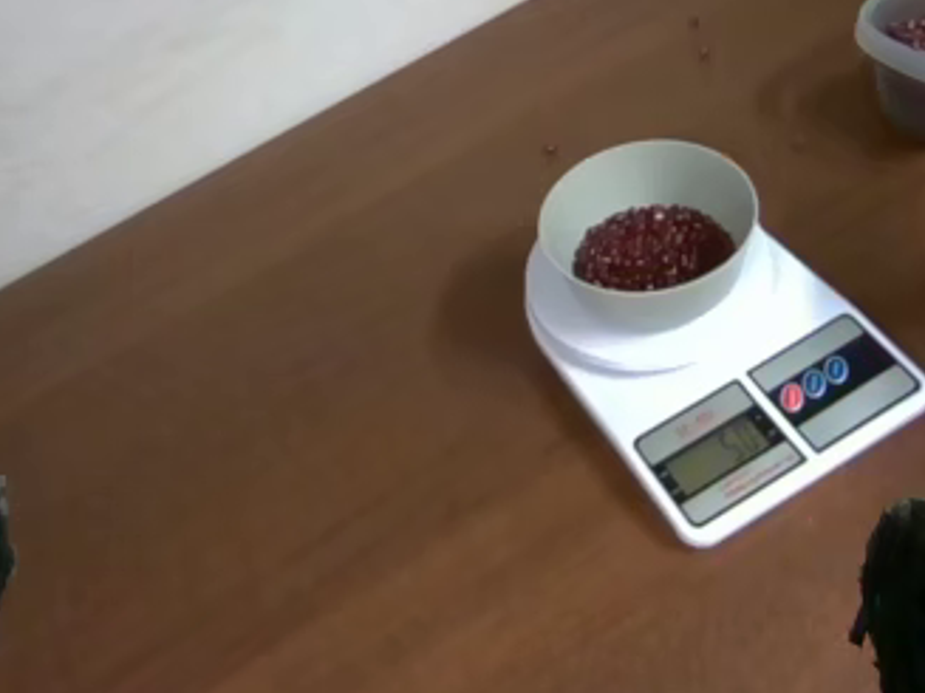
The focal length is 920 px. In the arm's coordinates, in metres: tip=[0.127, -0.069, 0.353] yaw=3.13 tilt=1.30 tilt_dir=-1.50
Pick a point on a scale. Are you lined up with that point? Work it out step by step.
Scale: pixel (736, 400)
Where the gripper would land if lowered vertically: below the image
Offset right in the image ≈ 0.060 m
Offset up in the image ≈ 0.247 m
Image right, in the arm's axes = (cos(yaw), sin(yaw)) = (cos(3.13), sin(3.13)) = (-1.000, 0.012)
Image up, in the arm's axes = (-sin(yaw), cos(yaw)) = (-0.012, -1.000)
Move = offset right * image right + offset up * image up = 0.060 * (-1.000, 0.012) + 0.247 * (-0.012, -1.000) = (-0.063, -0.246) m
Goal = tip + move = (0.127, -0.069) + (-0.063, -0.246) = (0.064, -0.315) m
Distance to move = sqrt((-0.063)^2 + (-0.246)^2) = 0.254 m
Lined up (within 0.02 m)? 0.254 >= 0.02, so no
